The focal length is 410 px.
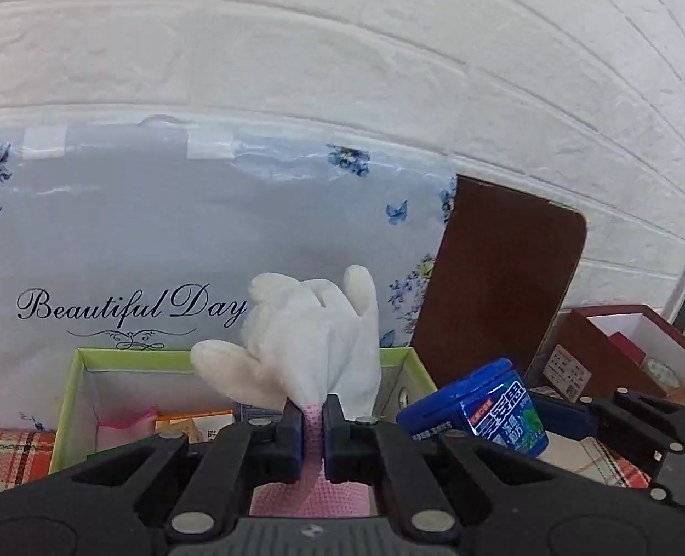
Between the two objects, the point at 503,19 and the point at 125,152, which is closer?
the point at 125,152

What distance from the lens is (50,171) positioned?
0.638 feet

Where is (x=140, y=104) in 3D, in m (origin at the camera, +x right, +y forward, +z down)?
(-0.125, 0.218, -0.112)

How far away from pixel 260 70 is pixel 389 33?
96 millimetres

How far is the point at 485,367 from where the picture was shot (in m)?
0.188

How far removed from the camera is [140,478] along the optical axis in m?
0.066

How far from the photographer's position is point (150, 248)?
24.2cm

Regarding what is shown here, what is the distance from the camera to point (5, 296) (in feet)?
0.694

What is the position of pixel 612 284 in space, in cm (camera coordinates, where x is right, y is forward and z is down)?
(40.8, 51.6, 0.2)

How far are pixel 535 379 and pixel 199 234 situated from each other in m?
0.477

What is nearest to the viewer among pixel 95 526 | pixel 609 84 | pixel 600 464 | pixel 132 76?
pixel 95 526

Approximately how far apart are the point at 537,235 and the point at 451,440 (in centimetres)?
33.4

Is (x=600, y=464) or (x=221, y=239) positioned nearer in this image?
(x=221, y=239)

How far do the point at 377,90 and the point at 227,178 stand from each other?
4.92 inches

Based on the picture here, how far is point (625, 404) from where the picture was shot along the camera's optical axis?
167 mm

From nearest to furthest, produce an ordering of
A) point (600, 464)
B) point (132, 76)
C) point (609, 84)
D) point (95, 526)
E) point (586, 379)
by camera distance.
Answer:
point (95, 526) < point (132, 76) < point (609, 84) < point (600, 464) < point (586, 379)

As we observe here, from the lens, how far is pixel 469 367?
16.73 inches

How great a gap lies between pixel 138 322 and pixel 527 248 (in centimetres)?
34.9

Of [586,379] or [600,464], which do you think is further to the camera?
[586,379]

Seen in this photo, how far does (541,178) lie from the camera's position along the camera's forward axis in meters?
0.365

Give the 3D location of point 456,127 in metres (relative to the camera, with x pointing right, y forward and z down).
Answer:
(0.093, 0.307, -0.122)

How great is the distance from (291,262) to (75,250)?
15.0 cm

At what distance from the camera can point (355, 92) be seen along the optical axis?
0.873 ft
